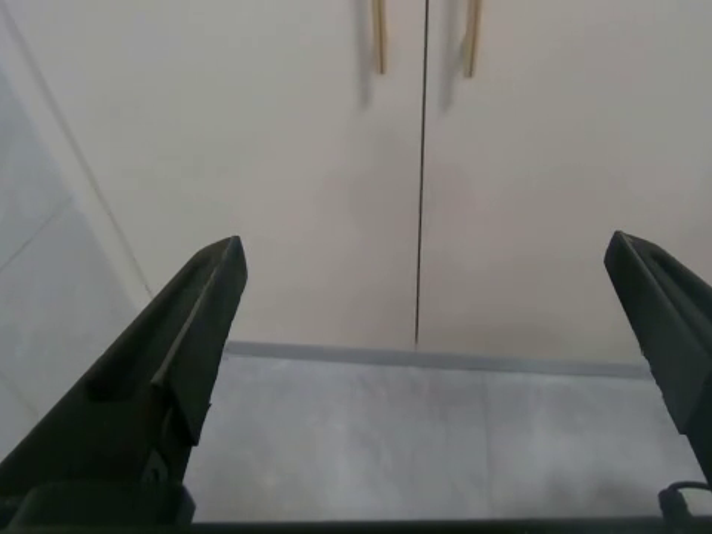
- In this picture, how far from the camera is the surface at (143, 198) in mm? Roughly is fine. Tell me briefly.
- The distance from the camera to the surface at (143, 198) is 583 mm.
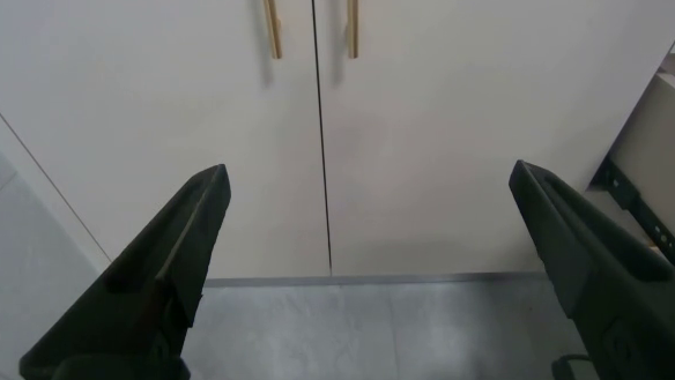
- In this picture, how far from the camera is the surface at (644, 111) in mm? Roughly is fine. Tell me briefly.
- The distance from the camera to the surface at (644, 111) is 475 mm.
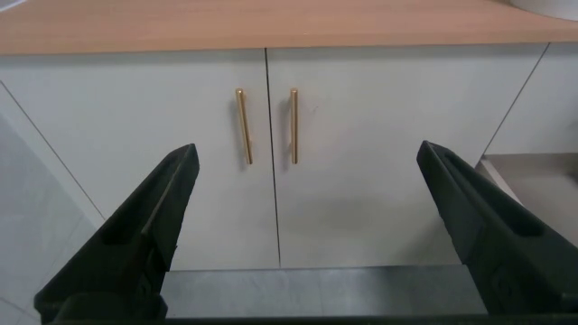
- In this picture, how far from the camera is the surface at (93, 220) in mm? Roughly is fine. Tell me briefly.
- The distance from the camera to the surface at (93, 220) is 636 mm.
